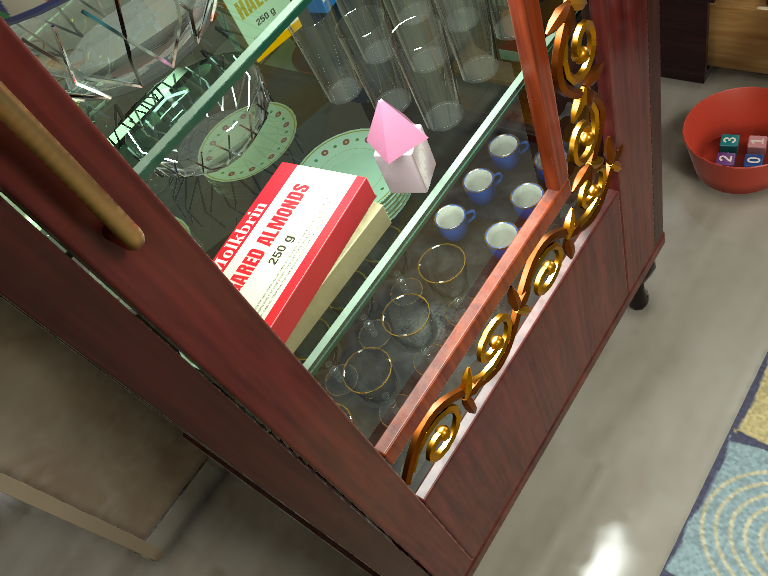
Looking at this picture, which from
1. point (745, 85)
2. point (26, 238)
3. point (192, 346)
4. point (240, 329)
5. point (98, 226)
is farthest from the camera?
point (745, 85)

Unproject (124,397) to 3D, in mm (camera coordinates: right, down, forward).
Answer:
(-508, 214, 1366)

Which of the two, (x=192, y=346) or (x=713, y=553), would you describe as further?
(x=713, y=553)

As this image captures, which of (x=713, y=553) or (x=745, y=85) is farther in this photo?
(x=745, y=85)

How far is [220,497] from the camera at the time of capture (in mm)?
1630

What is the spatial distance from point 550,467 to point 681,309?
0.456 metres

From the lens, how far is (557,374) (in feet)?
3.800

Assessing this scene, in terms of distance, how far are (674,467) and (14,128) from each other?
1.322 meters

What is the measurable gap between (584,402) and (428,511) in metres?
0.654

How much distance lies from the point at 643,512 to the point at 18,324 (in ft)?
3.810

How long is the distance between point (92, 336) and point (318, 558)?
1.163m

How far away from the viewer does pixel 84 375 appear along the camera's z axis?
4.193 feet

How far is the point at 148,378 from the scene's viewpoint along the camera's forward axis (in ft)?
1.602

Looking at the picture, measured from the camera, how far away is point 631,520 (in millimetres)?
1317

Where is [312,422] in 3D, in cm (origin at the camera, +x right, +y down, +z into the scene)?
(-6.7, 12.6, 65.6)

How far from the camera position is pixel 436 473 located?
929 millimetres

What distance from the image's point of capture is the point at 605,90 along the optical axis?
94.4 centimetres

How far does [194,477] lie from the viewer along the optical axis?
1.589 meters

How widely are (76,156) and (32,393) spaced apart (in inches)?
37.82

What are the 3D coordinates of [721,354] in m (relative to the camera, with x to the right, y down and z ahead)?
(0.695, 0.137, 1.439)

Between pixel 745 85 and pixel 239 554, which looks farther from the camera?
pixel 745 85

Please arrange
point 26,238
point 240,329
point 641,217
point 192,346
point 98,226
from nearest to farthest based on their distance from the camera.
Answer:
point 26,238 → point 98,226 → point 192,346 → point 240,329 → point 641,217

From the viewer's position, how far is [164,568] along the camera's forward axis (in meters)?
1.574
